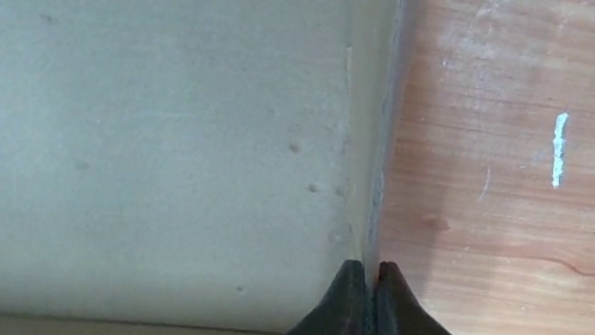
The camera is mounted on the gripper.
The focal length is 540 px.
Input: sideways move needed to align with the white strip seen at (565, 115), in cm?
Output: Right 6.5 centimetres.
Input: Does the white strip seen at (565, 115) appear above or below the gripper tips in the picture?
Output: Above.
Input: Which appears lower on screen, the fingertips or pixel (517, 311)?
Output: Pixel (517, 311).
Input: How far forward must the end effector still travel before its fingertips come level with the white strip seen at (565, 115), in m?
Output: Approximately 0.049 metres.
